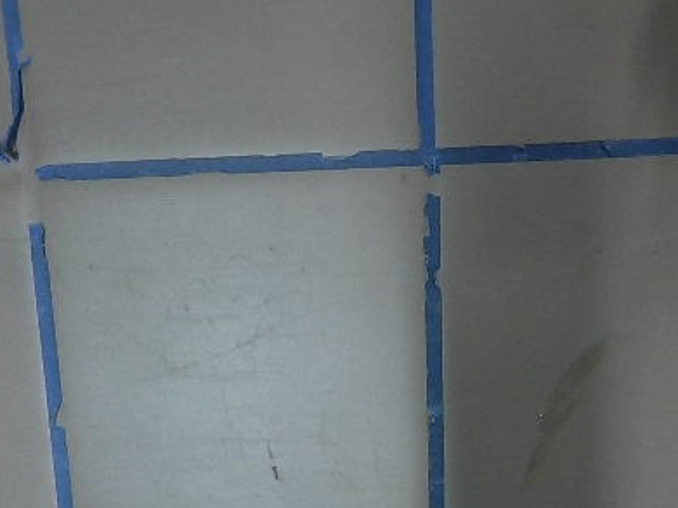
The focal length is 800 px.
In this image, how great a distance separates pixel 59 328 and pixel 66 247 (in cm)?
5.1

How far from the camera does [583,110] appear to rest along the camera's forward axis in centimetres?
47.2

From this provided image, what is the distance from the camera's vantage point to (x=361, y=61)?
1.558ft

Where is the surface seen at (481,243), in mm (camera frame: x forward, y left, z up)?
(483, -85, 6)

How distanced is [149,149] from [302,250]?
10.8 cm

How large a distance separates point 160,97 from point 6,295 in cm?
15.6

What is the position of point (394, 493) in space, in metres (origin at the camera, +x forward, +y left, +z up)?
(0.503, -0.035, -0.153)

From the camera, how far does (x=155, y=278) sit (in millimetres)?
494

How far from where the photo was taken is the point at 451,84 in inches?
18.66

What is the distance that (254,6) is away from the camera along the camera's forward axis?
0.474 metres

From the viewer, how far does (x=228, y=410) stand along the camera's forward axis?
0.501m

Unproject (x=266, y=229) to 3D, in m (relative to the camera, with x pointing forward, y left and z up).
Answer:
(0.488, 0.044, 0.014)

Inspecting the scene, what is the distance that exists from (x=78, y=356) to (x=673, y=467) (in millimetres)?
379

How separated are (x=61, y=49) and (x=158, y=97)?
0.062 m

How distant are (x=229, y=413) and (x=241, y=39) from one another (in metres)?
0.226

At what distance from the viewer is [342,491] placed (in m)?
0.504

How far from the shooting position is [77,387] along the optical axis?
0.504 meters

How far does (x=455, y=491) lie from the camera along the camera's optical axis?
0.501 metres
